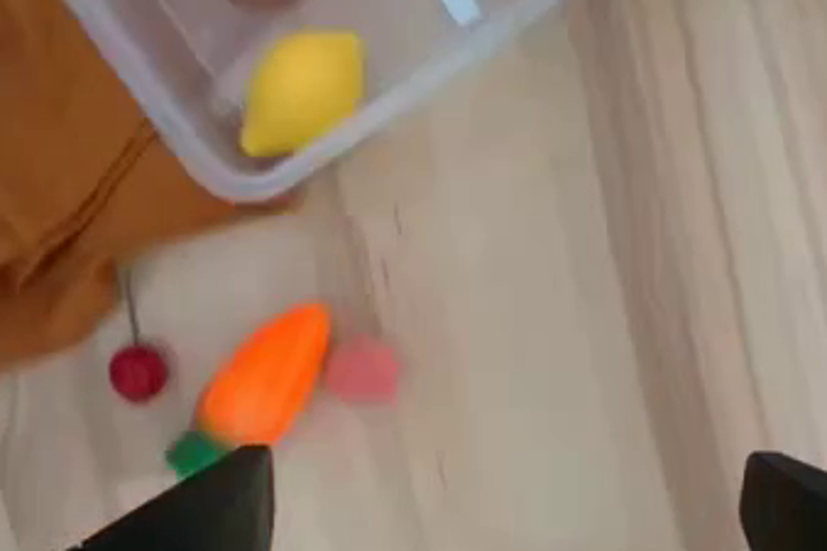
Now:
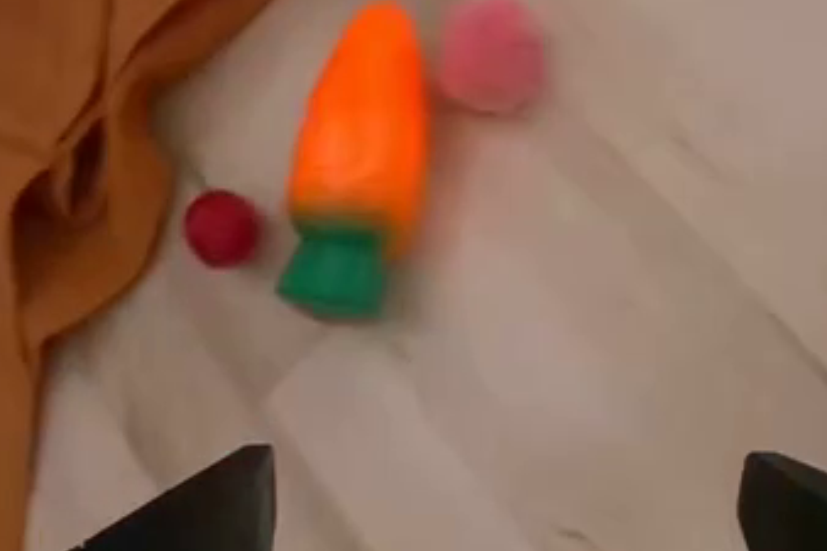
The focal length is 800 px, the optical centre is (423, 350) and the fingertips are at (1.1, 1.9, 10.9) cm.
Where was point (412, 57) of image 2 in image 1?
[321, 346]
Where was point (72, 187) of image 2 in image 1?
[31, 274]
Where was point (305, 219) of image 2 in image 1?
[206, 428]
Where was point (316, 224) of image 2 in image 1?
[212, 434]
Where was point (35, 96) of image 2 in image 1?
[30, 186]
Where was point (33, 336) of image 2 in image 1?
out of view
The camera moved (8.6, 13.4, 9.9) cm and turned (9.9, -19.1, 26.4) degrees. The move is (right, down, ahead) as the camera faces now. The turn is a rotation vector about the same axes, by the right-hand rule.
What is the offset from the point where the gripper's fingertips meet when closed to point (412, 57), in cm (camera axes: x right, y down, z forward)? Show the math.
In image 1: (321, 346)
Lens distortion: small
Without the rotation = (321, 346) rotated by (-9.9, 19.1, -26.4) degrees = (624, 468)
Disparity in y = 468 − 57 = 411 px
Pixels from centre = 468 − 350 = 118 px
Depth = (focal length × move down − pixels from centre × move ahead) / disparity = (800 × 13.4 − 118 × 9.9) / 411 = (10720 − 1168.2) / 411 = 9551.8 / 411 = 23.2 cm
Right of the camera = (x − centre x) × depth / focal length = (412 − 423) × 23.2 / 800 = -0.3 cm
Down from the camera = (y − centre y) × depth / focal length = (57 − 350) × 23.2 / 800 = -8.5 cm
From the fingertips = (right, down, depth) − fingertips = (-0.3, -8.5, 23.2) − (1.1, 1.9, 10.9) = (-1.4, -10.4, 12.3) cm
Would closing now pinch that exact spot? no
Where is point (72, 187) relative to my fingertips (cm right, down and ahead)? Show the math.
In image 1: (31, 274)
Lens distortion: small
Without the rotation = (31, 274) rotated by (-9.9, 19.1, -26.4) degrees = (350, 520)
Disparity in y = 520 − 187 = 333 px
Pixels from centre = 520 − 350 = 170 px
Depth = (focal length × move down − pixels from centre × move ahead) / disparity = (800 × 13.4 − 170 × 9.9) / 333 = (10720 − 1683) / 333 = 9037 / 333 = 27.1 cm
Right of the camera = (x − centre x) × depth / focal length = (72 − 423) × 27.1 / 800 = -11.9 cm
Down from the camera = (y − centre y) × depth / focal length = (187 − 350) × 27.1 / 800 = -5.5 cm
From the fingertips = (right, down, depth) − fingertips = (-11.9, -5.5, 27.1) − (1.1, 1.9, 10.9) = (-13.0, -7.4, 16.2) cm
Would closing now pinch that exact spot? no
